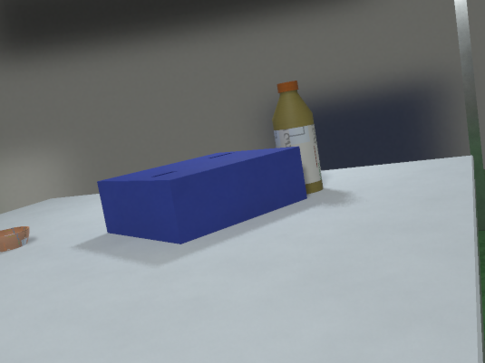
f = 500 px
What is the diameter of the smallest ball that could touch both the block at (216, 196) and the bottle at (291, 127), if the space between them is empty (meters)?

0.015

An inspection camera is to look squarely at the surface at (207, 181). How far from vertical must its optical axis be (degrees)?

90

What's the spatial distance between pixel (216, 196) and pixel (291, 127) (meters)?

0.190

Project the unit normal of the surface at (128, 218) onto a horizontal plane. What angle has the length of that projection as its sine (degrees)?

90

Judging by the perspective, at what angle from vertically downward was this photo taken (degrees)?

82

